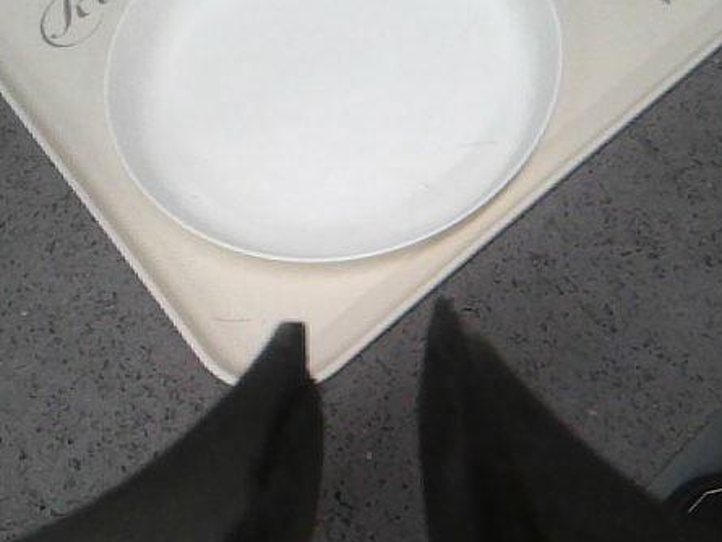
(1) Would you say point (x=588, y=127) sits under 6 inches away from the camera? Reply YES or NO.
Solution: NO
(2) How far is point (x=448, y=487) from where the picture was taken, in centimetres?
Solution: 9.9 centimetres
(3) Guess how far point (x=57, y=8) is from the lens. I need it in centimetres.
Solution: 36.6 centimetres
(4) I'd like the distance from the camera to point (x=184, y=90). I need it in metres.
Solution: 0.339 metres
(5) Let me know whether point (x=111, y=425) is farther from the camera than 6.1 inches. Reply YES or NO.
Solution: YES
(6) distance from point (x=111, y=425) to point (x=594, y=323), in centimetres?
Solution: 17.4 centimetres
